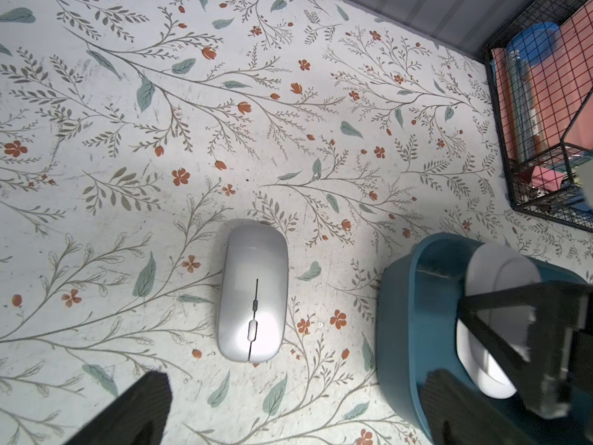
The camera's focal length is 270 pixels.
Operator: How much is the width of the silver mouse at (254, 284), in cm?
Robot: about 5.4 centimetres
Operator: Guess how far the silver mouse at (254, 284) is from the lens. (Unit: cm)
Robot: about 22.3 centimetres
